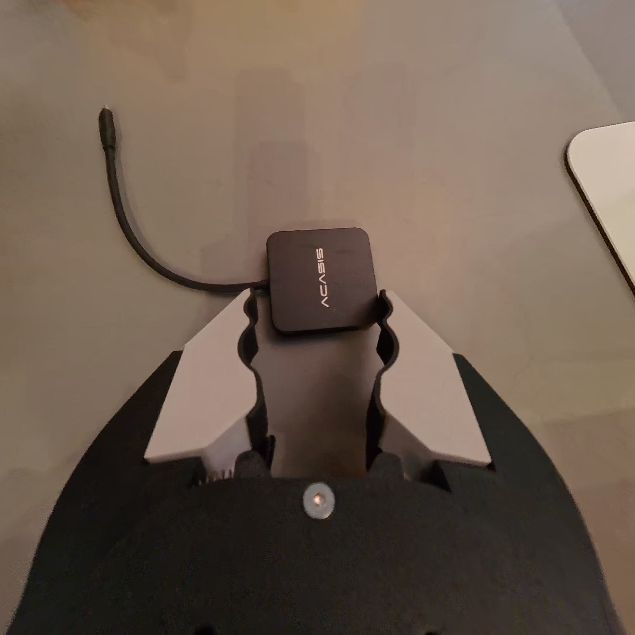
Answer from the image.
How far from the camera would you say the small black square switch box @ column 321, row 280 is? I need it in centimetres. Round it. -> around 15 cm
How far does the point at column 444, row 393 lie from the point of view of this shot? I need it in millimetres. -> around 76 mm
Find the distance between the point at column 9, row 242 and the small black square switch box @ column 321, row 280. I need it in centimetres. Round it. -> around 19 cm
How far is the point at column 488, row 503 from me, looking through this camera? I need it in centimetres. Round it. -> around 5 cm
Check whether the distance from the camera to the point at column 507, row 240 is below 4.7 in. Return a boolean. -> false
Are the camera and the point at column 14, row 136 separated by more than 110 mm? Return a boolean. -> true
